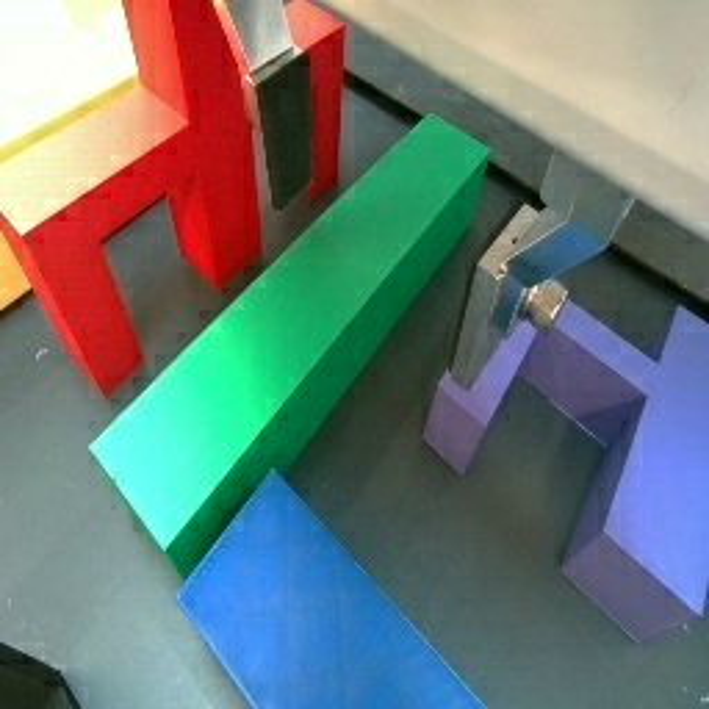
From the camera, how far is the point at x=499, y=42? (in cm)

6 cm

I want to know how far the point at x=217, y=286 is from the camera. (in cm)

21 cm

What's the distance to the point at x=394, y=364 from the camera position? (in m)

0.20 m

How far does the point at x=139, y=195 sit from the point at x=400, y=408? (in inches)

5 in

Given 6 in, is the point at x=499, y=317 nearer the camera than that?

yes

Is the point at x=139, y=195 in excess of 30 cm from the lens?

no

